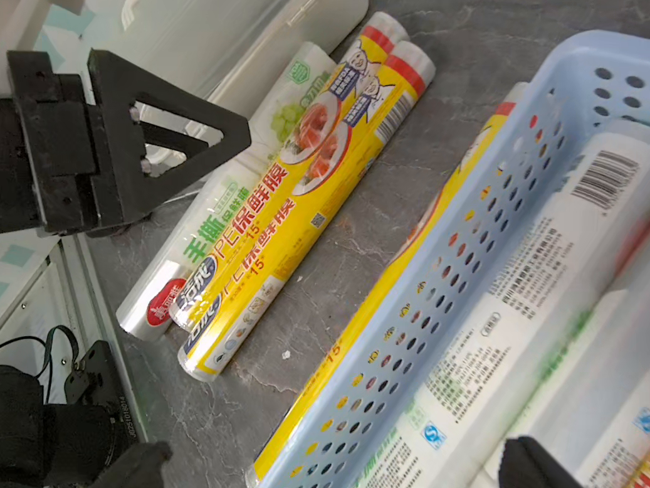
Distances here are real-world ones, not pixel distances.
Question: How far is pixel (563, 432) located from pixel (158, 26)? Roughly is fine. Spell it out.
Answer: Thirty-nine centimetres

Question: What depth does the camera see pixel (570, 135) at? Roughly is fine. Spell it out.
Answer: Twenty-five centimetres

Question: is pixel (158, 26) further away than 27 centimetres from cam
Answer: Yes

